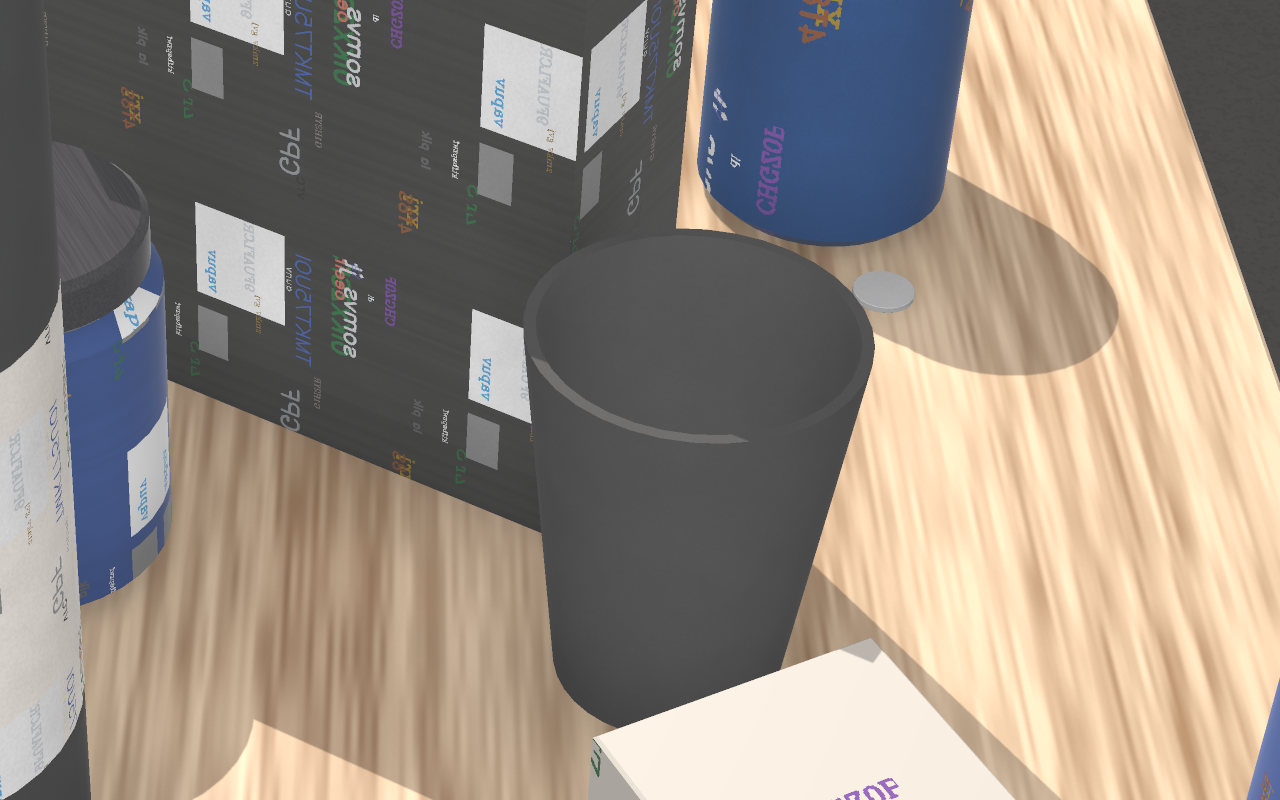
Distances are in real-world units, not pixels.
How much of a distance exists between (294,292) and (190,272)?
0.112 ft

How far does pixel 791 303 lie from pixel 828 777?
139 millimetres

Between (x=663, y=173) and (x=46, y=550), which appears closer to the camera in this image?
(x=46, y=550)

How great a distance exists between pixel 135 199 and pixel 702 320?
5.59 inches

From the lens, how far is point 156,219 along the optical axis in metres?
0.828

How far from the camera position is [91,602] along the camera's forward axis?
78.9 cm

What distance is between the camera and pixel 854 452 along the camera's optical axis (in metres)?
0.858

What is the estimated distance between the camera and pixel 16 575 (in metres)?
0.647

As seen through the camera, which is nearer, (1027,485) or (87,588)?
(87,588)

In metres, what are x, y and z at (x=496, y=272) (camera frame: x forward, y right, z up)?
(0.777, -0.036, 0.032)

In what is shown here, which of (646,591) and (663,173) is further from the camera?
(663,173)

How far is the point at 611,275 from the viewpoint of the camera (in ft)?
2.462

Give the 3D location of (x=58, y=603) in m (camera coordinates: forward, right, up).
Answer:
(0.669, -0.126, -0.044)

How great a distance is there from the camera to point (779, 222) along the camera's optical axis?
924 mm

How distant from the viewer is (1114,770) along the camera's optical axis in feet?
2.516

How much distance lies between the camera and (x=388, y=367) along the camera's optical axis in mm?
815

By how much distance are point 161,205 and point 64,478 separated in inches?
7.08

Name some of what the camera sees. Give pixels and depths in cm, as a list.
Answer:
- cup (677, 512): 70.6 cm
